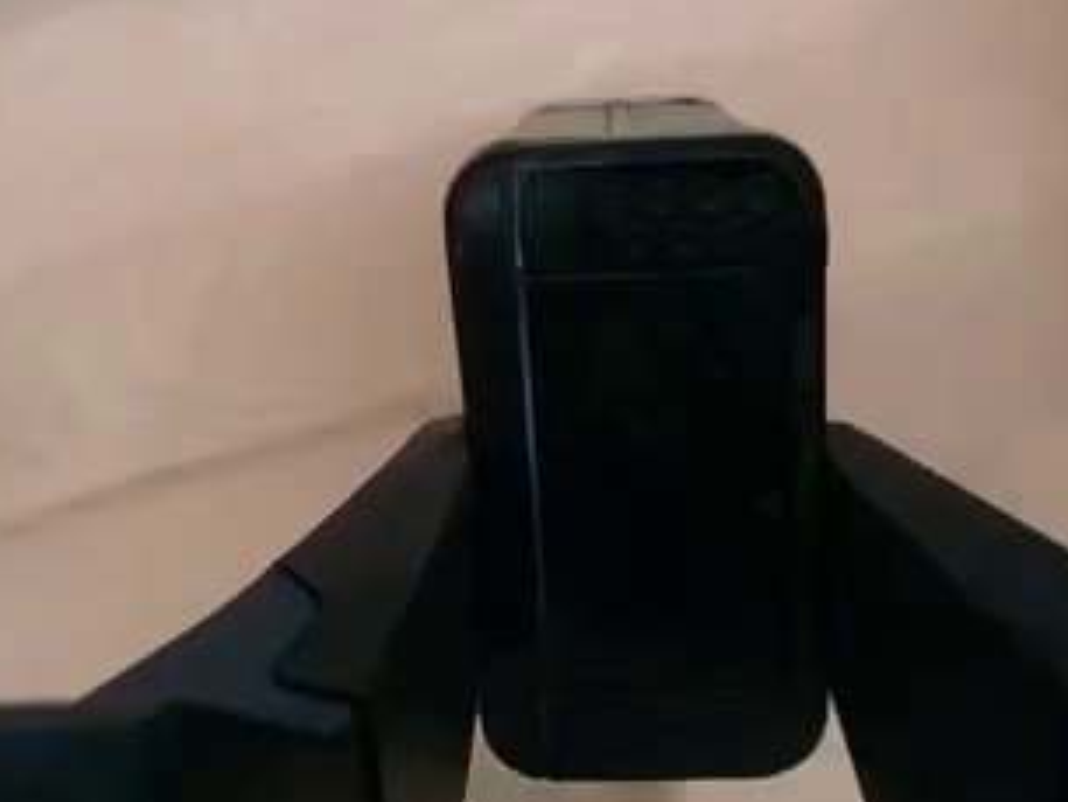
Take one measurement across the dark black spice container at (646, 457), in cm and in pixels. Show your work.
True size ≈ 3.0 cm
Edge pixels: (467, 439), (824, 439)
Size in the image = 824 − 467 = 357 px
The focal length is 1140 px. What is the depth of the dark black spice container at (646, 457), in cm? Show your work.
Distance = focal length × true size / size in the image = 1140 × 3.0 / 357 = 9.6 cm
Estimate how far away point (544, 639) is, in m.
0.097
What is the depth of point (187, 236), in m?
0.227
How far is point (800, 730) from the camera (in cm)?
9.7
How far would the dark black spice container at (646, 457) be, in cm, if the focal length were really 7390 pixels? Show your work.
Distance = focal length × true size / size in the image = 7390 × 3.0 / 357 = 62.1 cm
